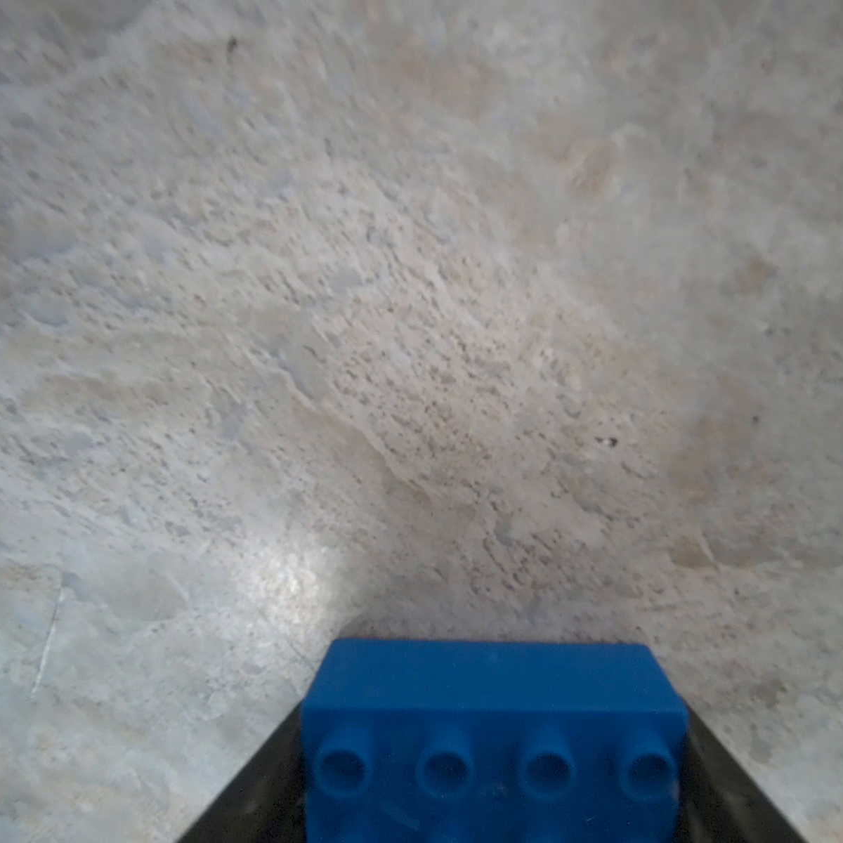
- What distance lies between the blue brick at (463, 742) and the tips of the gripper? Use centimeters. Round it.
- 2 cm
